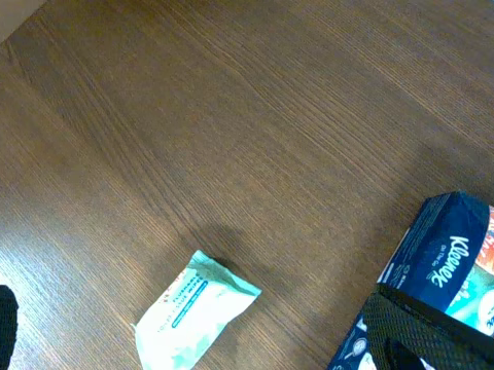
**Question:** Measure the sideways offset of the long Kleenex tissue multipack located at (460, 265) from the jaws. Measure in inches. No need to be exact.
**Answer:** Right 8in.

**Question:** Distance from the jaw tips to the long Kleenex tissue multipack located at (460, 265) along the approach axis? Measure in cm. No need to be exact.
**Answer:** 13cm.

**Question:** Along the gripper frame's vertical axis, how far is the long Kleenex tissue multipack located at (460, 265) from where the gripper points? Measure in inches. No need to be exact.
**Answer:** Down 4in.

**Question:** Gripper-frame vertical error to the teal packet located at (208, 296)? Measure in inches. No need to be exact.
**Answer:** Down 6in.

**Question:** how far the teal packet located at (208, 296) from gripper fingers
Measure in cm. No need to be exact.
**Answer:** 20cm.

